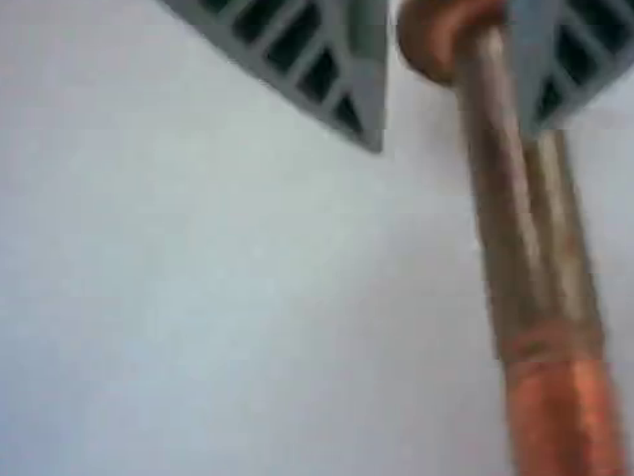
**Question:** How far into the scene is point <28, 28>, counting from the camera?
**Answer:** 12.5 cm

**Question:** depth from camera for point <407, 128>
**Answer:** 13.6 cm

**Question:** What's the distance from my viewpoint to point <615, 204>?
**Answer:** 14.5 cm

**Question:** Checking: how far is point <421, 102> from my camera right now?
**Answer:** 13.3 cm

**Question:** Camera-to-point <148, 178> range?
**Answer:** 14.1 cm

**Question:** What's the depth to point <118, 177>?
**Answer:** 14.1 cm

